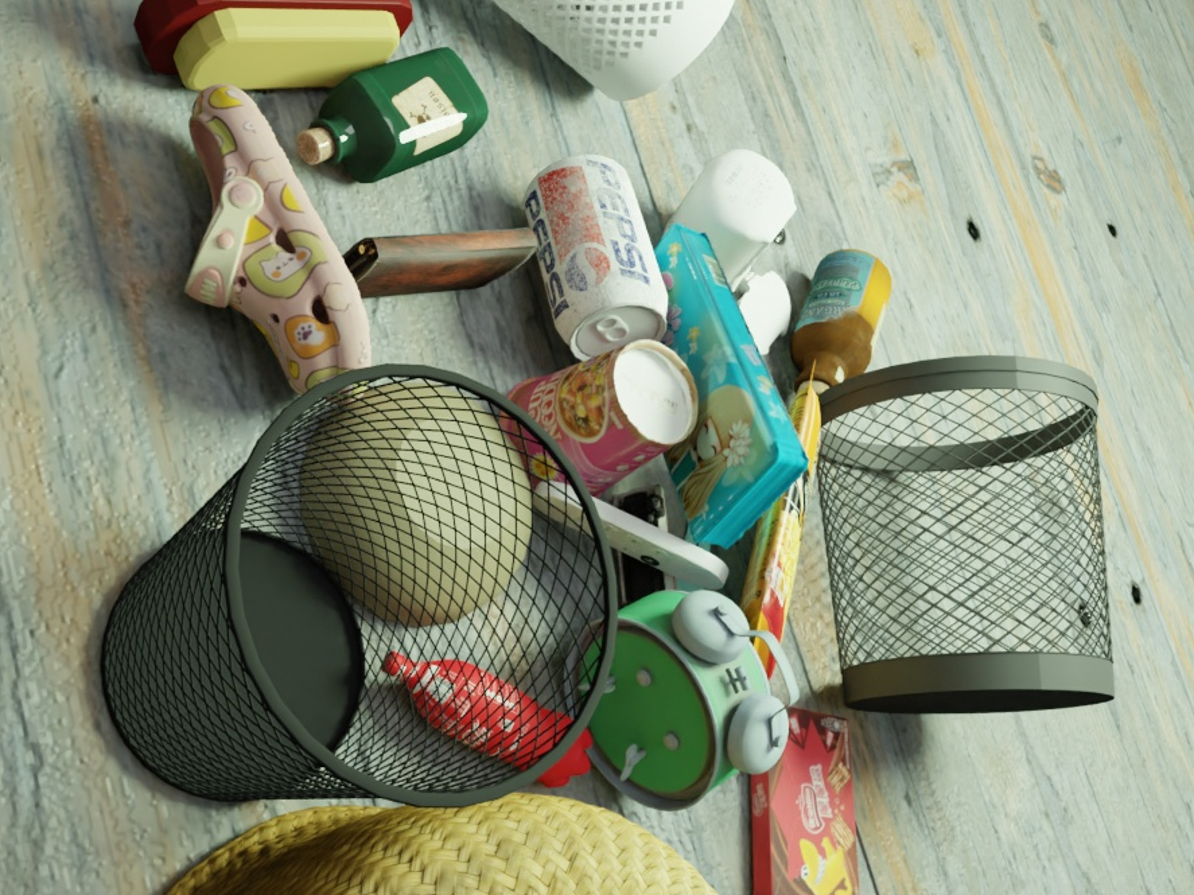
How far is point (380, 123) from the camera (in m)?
0.77
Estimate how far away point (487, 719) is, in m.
0.70
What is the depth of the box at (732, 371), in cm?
83.6
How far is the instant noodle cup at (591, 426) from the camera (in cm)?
80.8
